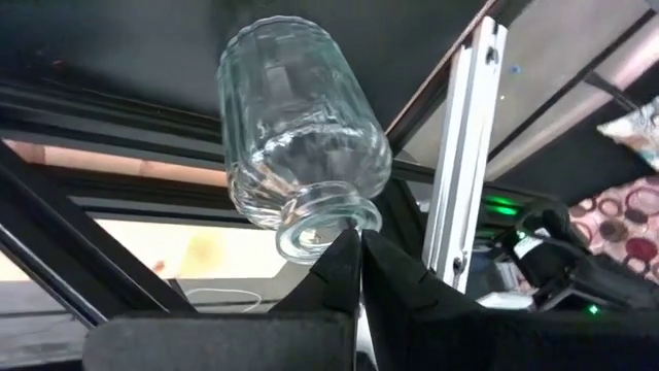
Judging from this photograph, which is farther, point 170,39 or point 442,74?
point 442,74

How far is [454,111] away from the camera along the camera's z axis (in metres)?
0.169

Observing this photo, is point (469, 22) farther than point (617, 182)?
No

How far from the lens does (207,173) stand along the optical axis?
18.5cm

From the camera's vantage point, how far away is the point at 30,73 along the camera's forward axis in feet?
0.433

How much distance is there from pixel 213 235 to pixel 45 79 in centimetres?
12.4

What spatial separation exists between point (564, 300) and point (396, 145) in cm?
24.4

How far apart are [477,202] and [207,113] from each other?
0.475 feet

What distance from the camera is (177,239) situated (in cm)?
21.7

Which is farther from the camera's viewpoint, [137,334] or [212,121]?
[212,121]

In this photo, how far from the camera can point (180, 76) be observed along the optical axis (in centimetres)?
15.1

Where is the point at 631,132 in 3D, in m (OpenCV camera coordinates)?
(1.052, -0.195, 1.155)

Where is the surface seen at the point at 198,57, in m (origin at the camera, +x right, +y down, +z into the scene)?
(-0.059, -0.058, 0.146)

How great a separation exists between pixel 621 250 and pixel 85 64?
1.479 metres

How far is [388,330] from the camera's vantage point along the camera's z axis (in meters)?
0.072

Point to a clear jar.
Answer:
[300, 143]

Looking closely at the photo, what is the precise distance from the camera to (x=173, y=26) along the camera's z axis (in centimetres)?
13.3

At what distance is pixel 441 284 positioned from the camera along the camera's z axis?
0.222 feet
